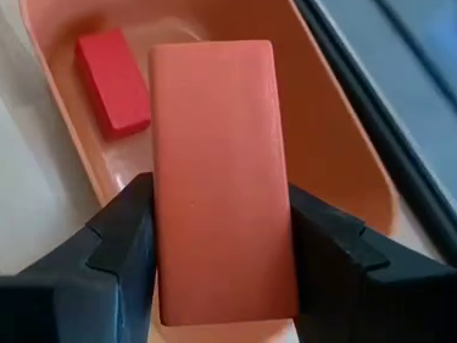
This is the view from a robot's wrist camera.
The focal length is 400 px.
Query: To reach the orange block at (221, 173), does the red oblong block at (110, 72) need to go left or right, judging by the image?
Result: right
Query: Okay, so there's the orange block at (221, 173). Is the red oblong block at (110, 72) farther from the camera than that, or closer?
Result: farther
Query: Based on the image, is the red oblong block at (110, 72) less than 1.6 centimeters across? (yes/no)
Result: no
Query: Vertically in the image, from the orange block at (221, 173) to the red oblong block at (110, 72): up or down?
Result: up
